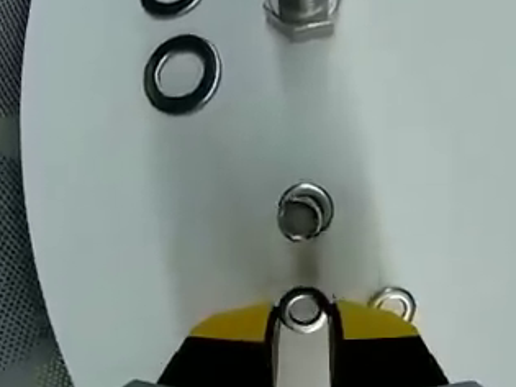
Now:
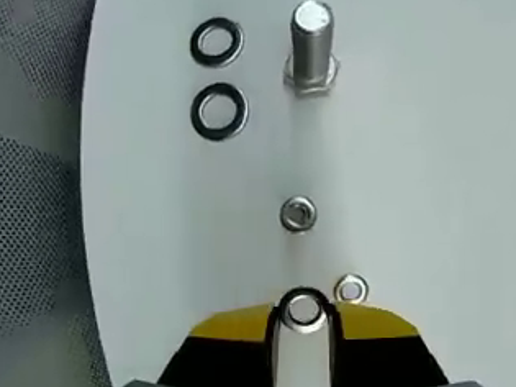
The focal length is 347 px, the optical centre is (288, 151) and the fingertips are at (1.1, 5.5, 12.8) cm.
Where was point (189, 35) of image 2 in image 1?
out of view
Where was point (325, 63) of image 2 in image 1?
out of view
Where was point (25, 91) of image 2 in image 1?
out of view
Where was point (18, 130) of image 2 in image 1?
out of view
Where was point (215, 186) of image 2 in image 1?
[184, 169]
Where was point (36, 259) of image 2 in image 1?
[4, 276]
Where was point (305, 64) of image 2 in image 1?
out of view
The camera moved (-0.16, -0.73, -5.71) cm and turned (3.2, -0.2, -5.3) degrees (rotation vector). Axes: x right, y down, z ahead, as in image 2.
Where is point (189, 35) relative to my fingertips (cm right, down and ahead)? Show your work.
Same point in image 1: out of view, so can't triangulate
Depth by eye ~ 21.6 cm
Right of the camera ~ -6.6 cm
Down from the camera ~ -7.8 cm
From the fingertips = (right, down, depth) - fingertips = (-6.6, -7.8, 21.6) - (1.1, 5.5, 12.8) = (-7.7, -13.3, 8.8) cm
If I closed now, would that point be between the fingertips? no
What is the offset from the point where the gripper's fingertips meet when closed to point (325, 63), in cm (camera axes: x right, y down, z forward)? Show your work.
Same point in image 1: out of view, so can't triangulate
Depth by eye ~ 17.2 cm
Right of the camera ~ 1.9 cm
Down from the camera ~ -4.5 cm
From the fingertips = (right, down, depth) - fingertips = (1.9, -4.5, 17.2) - (1.1, 5.5, 12.8) = (0.8, -10.0, 4.4) cm
If I closed now, would that point be between the fingertips? no
